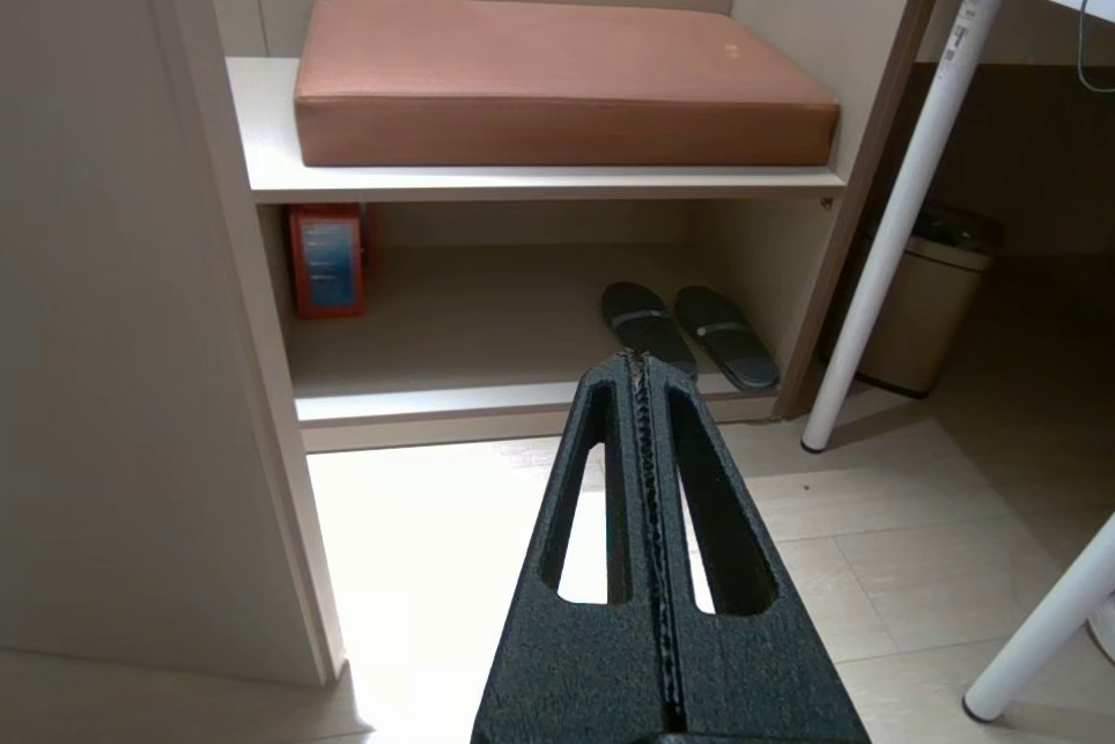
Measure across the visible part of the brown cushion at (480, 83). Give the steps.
Physical size ≈ 69.4 cm
Endpoints: (296, 83), (818, 83)
Size in pixels = 818 - 296 = 522 px
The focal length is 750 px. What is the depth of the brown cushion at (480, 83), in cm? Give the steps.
Distance = focal length · physical size / size in pixels = 750 · 69.4 / 522 = 99.7 cm
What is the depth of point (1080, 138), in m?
1.651
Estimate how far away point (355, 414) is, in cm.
114.1
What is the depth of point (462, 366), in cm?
123.2
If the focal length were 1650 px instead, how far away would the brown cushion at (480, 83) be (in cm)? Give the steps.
Distance = focal length · physical size / size in pixels = 1650 · 69.4 / 522 = 219.4 cm
